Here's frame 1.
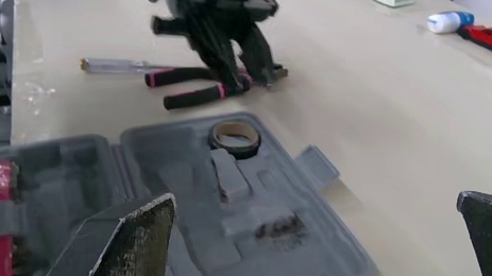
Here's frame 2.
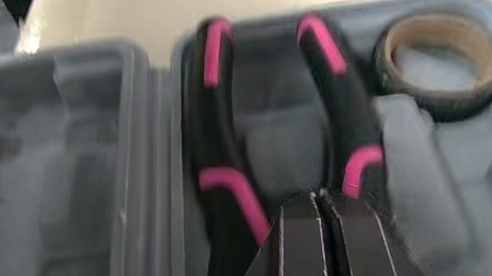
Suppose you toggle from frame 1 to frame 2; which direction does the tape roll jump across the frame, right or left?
right

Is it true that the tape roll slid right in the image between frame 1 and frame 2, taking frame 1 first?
yes

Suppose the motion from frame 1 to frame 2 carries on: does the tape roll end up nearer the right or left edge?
right

